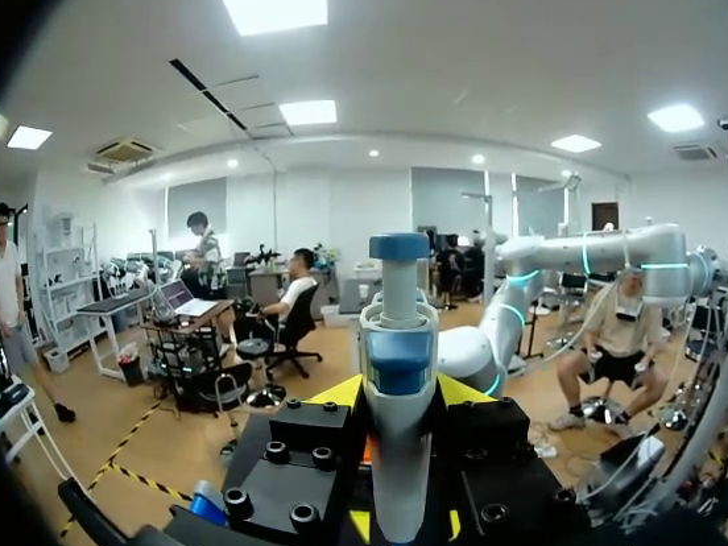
Point (458, 165) lies at roughly four hundred ninety-three centimetres from the camera.
Point (449, 111) lies at roughly two hundred sixty-eight centimetres from the camera.
Point (571, 414) lies at roughly one hundred twenty-nine centimetres from the camera.
Point (575, 433) lies at roughly one hundred twenty-one centimetres from the camera.
